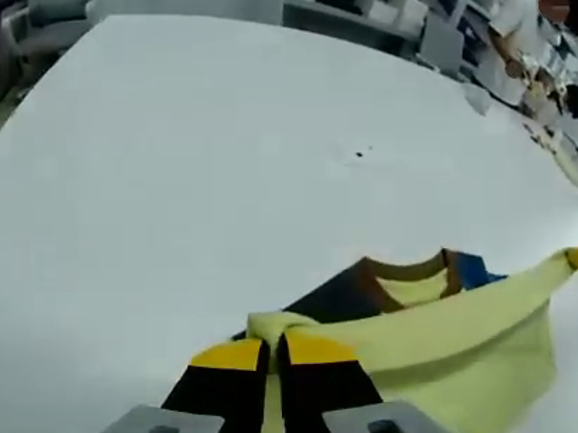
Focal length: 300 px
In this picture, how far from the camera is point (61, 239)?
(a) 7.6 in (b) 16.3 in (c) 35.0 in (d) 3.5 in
(a)
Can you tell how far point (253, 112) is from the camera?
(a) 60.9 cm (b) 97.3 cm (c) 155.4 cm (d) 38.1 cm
(d)
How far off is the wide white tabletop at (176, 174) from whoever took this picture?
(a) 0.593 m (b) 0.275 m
(b)
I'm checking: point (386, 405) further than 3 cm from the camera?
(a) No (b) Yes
(b)
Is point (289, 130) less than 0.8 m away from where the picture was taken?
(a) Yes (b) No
(a)
